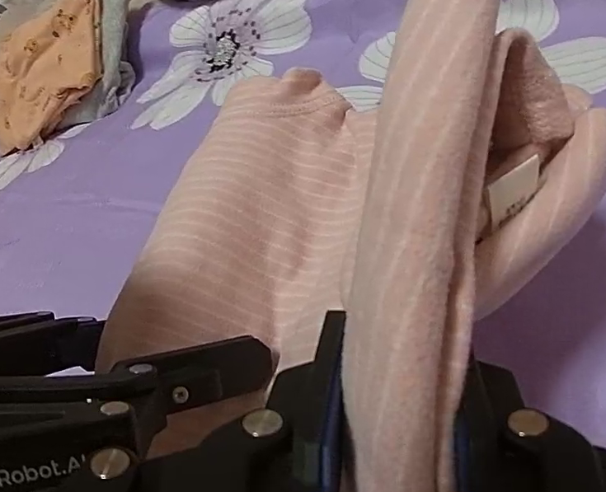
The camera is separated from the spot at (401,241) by 89 millimeters.
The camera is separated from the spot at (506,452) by 74 millimeters.
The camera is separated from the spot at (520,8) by 350 millimeters.
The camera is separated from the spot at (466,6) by 99 millimeters.
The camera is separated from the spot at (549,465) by 66 millimeters.
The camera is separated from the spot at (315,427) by 84 millimeters.
